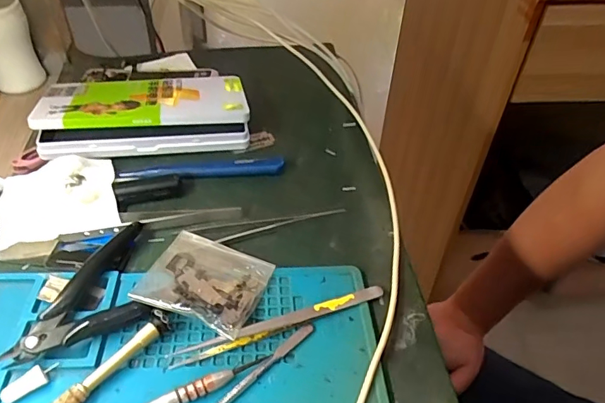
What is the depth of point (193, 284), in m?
0.288
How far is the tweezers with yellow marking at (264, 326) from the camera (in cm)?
28.1
